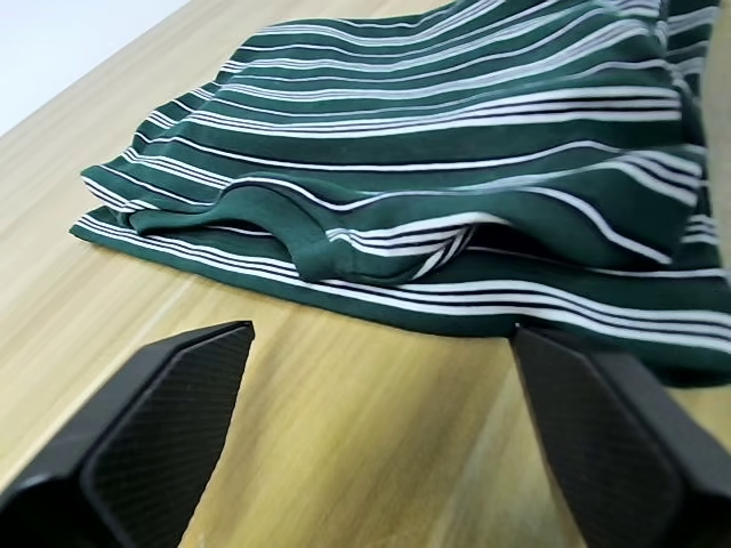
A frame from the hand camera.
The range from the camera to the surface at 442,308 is 9 cm.
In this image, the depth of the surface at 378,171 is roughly 13 cm.
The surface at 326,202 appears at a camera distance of 12 cm.
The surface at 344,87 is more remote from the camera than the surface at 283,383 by 8 cm.
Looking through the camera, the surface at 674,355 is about 7 cm away.
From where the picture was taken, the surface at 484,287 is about 9 cm away.
